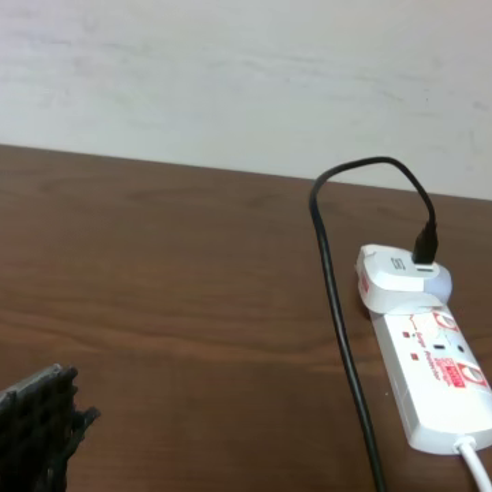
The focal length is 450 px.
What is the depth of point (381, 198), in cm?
58.5
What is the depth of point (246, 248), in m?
0.45
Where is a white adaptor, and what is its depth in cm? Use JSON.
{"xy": [455, 421], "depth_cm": 27.0}
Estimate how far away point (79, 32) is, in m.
0.51
